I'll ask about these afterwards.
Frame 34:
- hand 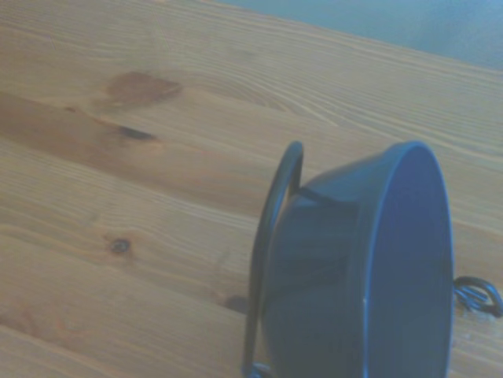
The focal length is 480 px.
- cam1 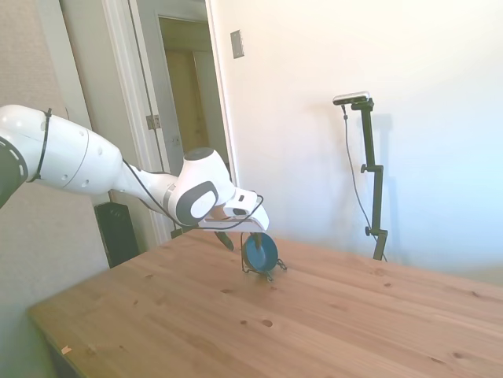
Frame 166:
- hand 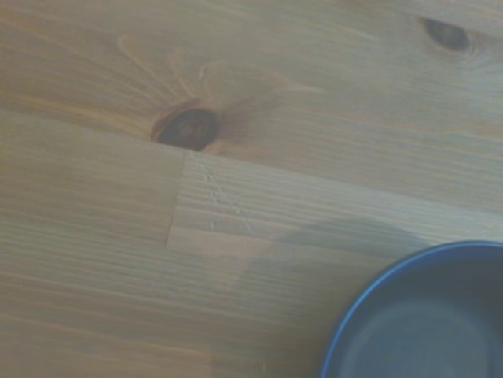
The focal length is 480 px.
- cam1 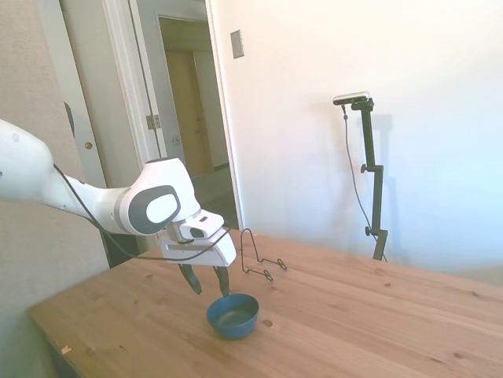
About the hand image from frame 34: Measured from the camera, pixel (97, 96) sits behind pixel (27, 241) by 0.05 m.
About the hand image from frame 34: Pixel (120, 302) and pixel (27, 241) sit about 0.07 m from each other.
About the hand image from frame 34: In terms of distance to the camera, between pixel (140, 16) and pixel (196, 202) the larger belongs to pixel (140, 16).
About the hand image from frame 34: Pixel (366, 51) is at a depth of 0.36 m.
